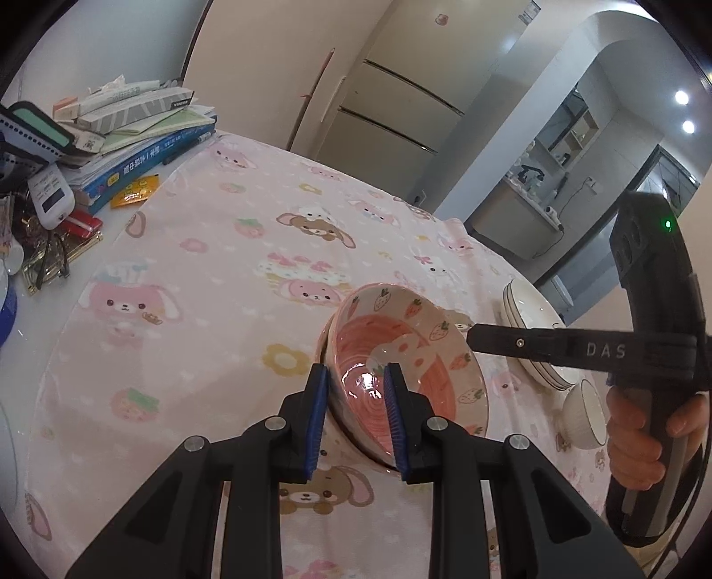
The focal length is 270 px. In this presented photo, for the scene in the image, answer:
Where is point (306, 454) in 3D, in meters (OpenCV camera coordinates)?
(-0.014, 0.045, 0.071)

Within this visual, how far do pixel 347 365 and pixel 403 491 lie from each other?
10.7 centimetres

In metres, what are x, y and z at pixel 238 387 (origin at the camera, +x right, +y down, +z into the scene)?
(-0.078, 0.057, 0.163)

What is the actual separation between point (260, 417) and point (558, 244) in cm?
241.5

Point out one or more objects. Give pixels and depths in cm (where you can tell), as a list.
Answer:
- pink strawberry-pattern bowl (414,351): 20.1 cm
- small white bowl (584,417)

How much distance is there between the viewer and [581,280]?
2.695 meters

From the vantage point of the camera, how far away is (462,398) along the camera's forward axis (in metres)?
0.175

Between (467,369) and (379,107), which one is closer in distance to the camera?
(467,369)

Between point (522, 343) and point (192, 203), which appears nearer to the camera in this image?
point (522, 343)

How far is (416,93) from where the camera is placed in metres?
0.897

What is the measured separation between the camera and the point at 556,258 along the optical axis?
1786 mm

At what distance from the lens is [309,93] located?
107.5 cm

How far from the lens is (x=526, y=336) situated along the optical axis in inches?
5.24

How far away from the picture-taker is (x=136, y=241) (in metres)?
0.180

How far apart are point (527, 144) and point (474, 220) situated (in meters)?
0.643

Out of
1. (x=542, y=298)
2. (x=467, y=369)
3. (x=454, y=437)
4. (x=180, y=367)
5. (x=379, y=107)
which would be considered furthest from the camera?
(x=379, y=107)

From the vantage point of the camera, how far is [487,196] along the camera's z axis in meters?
1.529

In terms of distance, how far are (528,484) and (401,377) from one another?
67 mm
